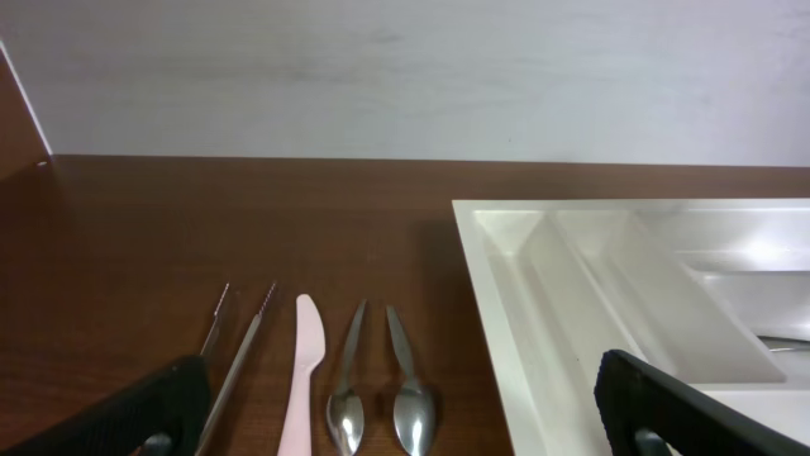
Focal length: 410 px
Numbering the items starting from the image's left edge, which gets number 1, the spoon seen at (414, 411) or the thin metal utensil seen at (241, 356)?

the thin metal utensil

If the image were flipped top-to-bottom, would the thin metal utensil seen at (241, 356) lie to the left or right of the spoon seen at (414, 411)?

left

